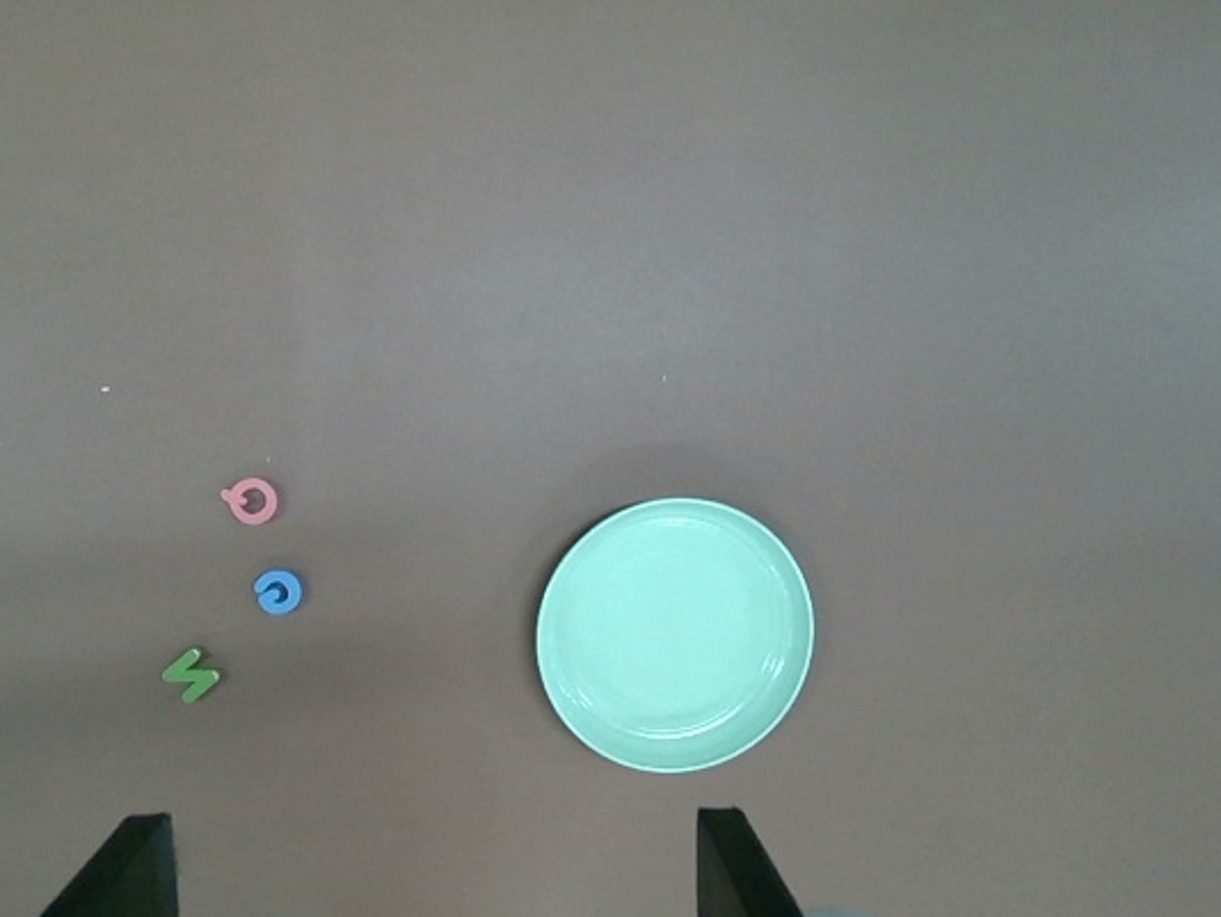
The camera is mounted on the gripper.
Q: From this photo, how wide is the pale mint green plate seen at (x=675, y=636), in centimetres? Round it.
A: 20 centimetres
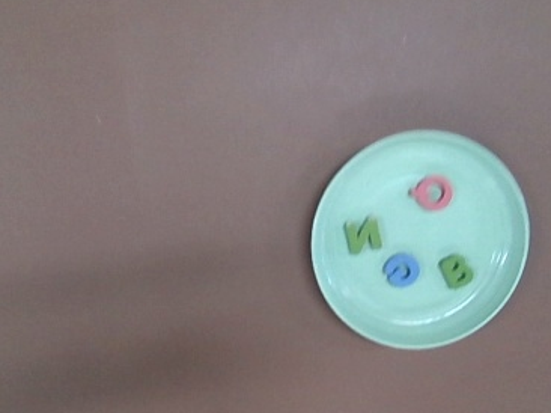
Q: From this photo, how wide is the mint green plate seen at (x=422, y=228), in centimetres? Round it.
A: 20 centimetres
